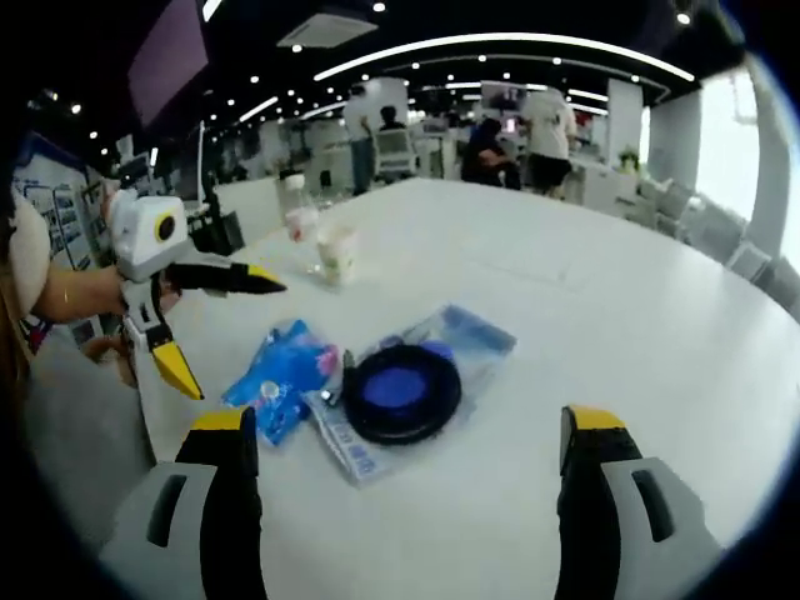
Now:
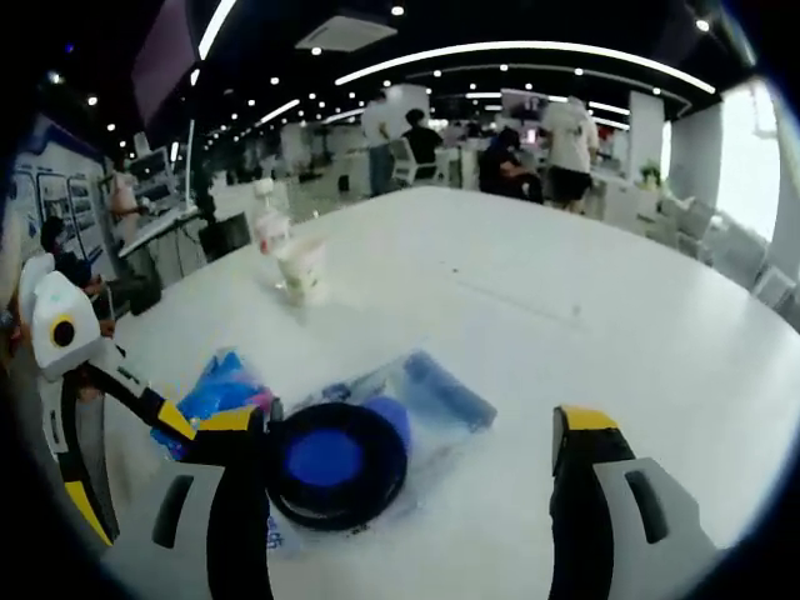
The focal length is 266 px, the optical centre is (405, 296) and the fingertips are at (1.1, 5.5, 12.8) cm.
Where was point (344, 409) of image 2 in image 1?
[405, 350]
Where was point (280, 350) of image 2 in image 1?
[330, 319]
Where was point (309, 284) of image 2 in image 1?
[345, 264]
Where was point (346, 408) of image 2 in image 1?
[407, 348]
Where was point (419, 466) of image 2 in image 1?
[467, 384]
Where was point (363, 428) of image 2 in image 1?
[422, 362]
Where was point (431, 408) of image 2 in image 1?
[468, 342]
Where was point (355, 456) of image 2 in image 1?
[420, 383]
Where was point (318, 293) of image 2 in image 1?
[351, 272]
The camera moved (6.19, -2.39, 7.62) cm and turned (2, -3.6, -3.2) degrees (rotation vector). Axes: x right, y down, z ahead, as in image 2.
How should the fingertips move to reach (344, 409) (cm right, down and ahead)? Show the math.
Match in image 1: (405, 350)
Lens distortion: too large to triangulate
Estimated depth ~ 19.3 cm
Right of the camera ~ -4.8 cm
Down from the camera ~ 9.0 cm
From the fingertips = (right, down, depth) - fingertips = (-4.8, 9.0, 19.3) - (1.1, 5.5, 12.8) = (-5.9, 3.5, 6.5) cm
Between the fingers? no
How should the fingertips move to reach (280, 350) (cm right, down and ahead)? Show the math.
Match in image 1: (330, 319)
Lens distortion: too large to triangulate
Estimated depth ~ 28.2 cm
Right of the camera ~ -14.6 cm
Down from the camera ~ 6.4 cm
From the fingertips = (right, down, depth) - fingertips = (-14.6, 6.4, 28.2) - (1.1, 5.5, 12.8) = (-15.7, 0.9, 15.4) cm
Between the fingers? no
